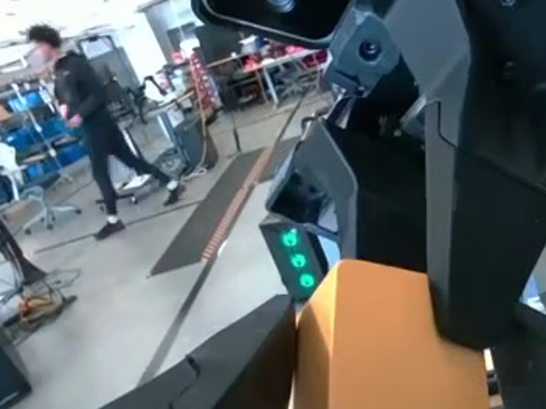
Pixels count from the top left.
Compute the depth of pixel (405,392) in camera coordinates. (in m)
0.08
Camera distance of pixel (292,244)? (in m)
2.46
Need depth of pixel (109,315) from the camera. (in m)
3.50
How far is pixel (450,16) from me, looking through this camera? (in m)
0.09
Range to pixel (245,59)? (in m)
6.16
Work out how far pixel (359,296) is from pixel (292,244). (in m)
2.37
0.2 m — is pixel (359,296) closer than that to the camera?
Yes.
